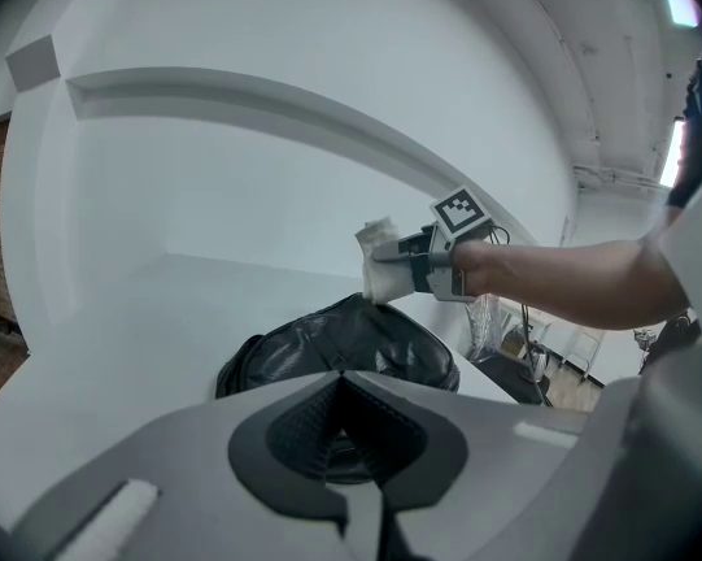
If you measured straight from the spot at pixel 209,142 to the spot at pixel 356,251 with a ruler, what would you get? [meters] Just the number.
=> 0.846
If you measured straight from the spot at pixel 441,156 to the spot at pixel 482,159 with a ruler, what would you get? [meters] Just the number.
=> 0.393
If you measured straight from the spot at pixel 484,175 to the spot at pixel 212,222 with a ruler, what would you get? [meters] Just the number.
=> 1.535
Seen from the camera, which is farther off, the spot at pixel 484,316 or the spot at pixel 482,159?
=> spot at pixel 484,316
Can you see whether the spot at pixel 356,251 or the spot at pixel 212,222 is farther from the camera?
=> spot at pixel 356,251
